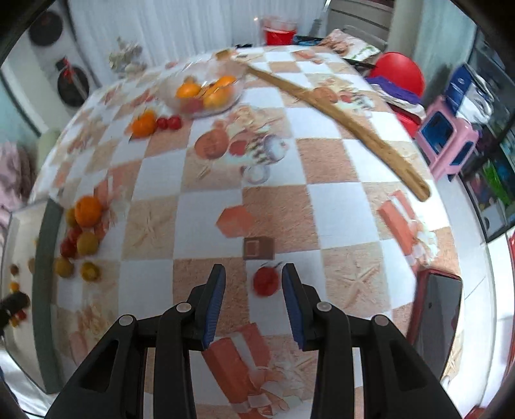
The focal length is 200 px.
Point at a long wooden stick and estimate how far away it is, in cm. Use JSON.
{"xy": [346, 121], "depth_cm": 21.5}
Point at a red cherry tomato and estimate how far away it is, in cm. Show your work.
Pixel: (266, 281)
Edge pixels: (266, 266), (266, 296)
Span in the image = 296 - 266 = 30 px
True span ≈ 2.4 cm
Depth = focal length × true span / span in the image = 200 × 2.4 / 30 = 16.0 cm
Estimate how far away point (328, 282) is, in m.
0.15
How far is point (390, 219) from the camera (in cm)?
16.7
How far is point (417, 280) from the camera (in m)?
0.14
